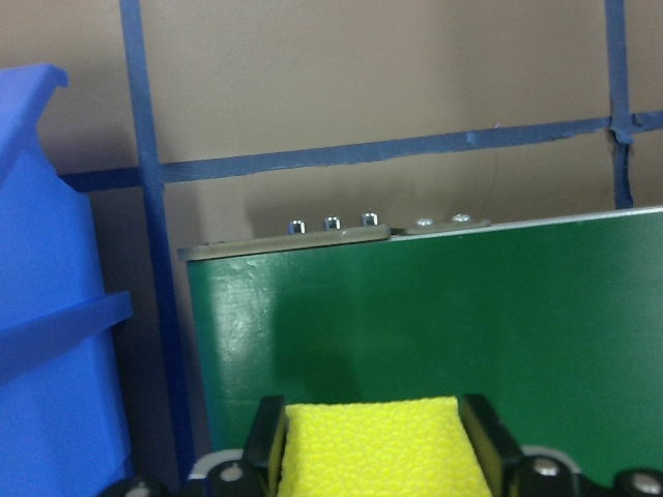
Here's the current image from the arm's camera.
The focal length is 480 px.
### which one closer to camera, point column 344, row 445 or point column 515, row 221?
point column 344, row 445

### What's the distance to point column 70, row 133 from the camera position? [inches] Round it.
10 inches

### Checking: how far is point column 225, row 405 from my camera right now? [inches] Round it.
7 inches

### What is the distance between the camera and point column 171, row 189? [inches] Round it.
10 inches

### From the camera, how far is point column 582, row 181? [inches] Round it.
10 inches

